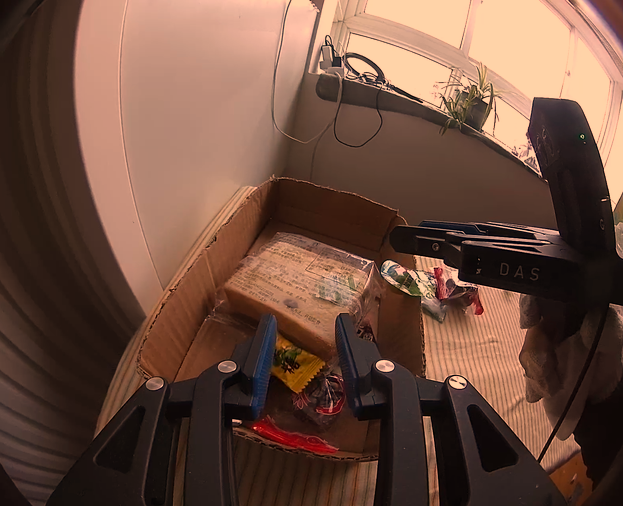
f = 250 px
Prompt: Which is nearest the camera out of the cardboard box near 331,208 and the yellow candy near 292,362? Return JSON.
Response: {"answer": "yellow candy"}

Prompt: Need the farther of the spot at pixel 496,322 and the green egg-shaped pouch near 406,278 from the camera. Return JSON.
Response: {"answer": "spot at pixel 496,322"}

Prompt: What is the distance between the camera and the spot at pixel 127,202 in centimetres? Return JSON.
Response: {"answer_cm": 13.4}

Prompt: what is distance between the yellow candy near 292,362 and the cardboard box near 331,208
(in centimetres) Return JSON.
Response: {"answer_cm": 19.8}

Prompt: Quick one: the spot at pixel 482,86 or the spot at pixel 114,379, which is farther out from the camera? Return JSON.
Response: {"answer": "spot at pixel 482,86"}

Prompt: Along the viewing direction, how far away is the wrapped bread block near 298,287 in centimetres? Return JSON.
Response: {"answer_cm": 18.1}

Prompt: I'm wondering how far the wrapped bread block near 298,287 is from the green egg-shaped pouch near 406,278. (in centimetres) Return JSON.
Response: {"answer_cm": 8.8}

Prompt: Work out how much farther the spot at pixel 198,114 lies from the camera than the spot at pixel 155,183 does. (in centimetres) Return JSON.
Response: {"answer_cm": 2.6}

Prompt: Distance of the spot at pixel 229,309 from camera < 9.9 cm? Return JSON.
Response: {"answer": false}

